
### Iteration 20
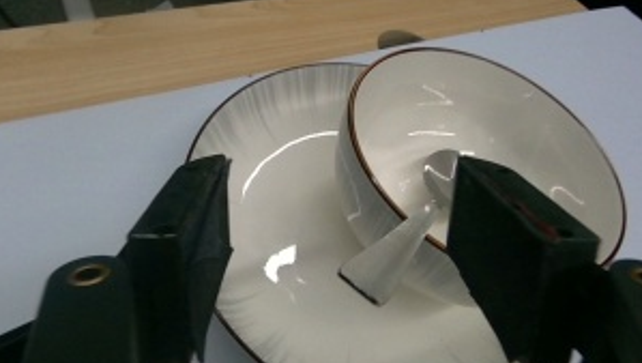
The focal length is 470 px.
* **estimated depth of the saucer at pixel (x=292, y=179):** 0.233 m.
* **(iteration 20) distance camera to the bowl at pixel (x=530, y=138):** 0.221 m.
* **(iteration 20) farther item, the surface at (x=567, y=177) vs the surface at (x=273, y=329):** The surface at (x=567, y=177).

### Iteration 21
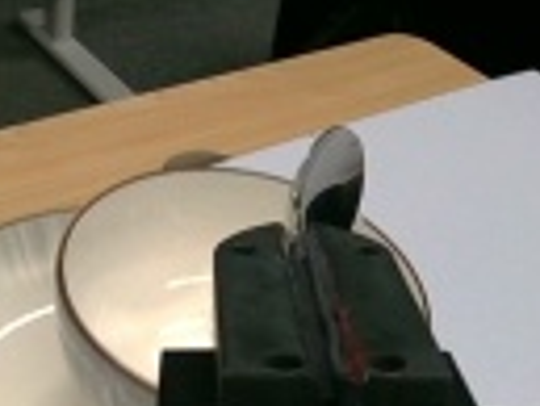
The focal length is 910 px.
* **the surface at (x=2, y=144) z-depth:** 0.471 m.
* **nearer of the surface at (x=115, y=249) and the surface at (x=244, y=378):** The surface at (x=244, y=378).
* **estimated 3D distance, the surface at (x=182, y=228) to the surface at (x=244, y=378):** 0.236 m.
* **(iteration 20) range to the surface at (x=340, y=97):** 0.260 m.
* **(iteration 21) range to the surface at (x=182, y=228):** 0.316 m.
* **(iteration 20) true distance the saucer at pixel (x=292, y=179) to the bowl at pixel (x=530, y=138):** 0.114 m.
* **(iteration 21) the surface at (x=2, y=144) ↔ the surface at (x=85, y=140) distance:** 0.044 m.
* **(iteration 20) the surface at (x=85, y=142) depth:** 0.226 m.
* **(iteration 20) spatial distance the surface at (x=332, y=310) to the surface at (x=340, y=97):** 0.117 m.
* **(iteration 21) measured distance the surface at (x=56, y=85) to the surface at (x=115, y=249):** 1.562 m.
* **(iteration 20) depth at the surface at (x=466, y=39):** 0.360 m.
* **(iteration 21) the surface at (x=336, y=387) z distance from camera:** 0.084 m.
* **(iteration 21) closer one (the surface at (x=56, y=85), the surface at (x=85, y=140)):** The surface at (x=85, y=140).
